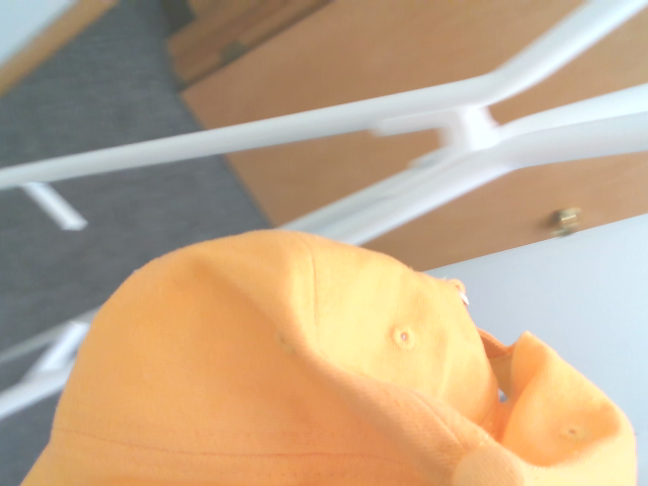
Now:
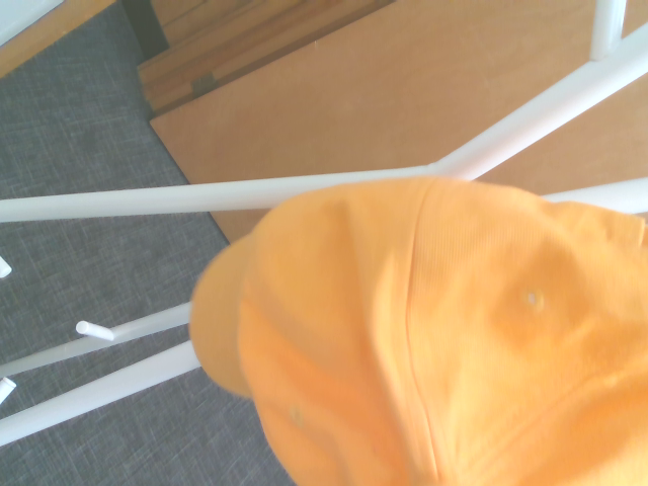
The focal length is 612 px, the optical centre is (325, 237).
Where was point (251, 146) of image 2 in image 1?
[282, 110]
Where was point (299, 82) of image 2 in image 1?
[325, 41]
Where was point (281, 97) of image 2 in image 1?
[309, 58]
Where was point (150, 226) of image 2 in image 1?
[189, 197]
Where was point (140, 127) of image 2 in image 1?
[171, 100]
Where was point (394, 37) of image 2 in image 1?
out of view
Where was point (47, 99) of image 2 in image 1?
[81, 78]
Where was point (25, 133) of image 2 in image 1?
[65, 112]
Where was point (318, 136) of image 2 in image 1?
[348, 95]
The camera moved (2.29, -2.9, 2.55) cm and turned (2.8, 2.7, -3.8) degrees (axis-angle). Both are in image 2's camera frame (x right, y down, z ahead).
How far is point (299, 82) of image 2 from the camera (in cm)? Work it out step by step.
Match in image 1: (325, 41)
Lens distortion: small
Without the rotation = (325, 41) rotated by (-2.8, -2.7, 3.8) degrees = (308, 73)
Shift in x = 308 - 299 = 9 px, too small to triangulate
Depth ~ 158.0 cm
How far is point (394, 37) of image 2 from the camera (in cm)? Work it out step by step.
Match in image 1: out of view, so can't triangulate
Depth ~ 145.5 cm
